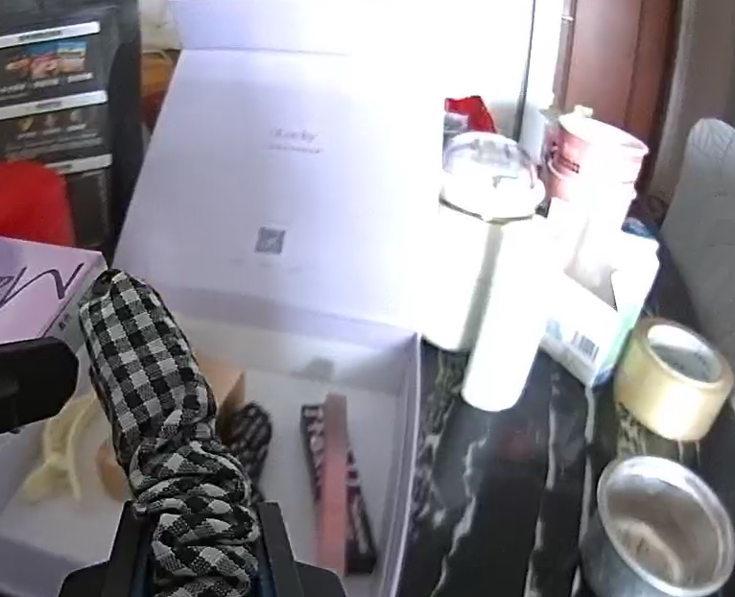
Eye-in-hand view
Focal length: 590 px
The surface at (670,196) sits 128.6 in from the camera.
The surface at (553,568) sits 12.3 in from the camera.
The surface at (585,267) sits 18.9 in from the camera.
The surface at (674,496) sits 12.7 in from the camera.
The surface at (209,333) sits 16.0 in from the camera.
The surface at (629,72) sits 132.2 in from the camera.
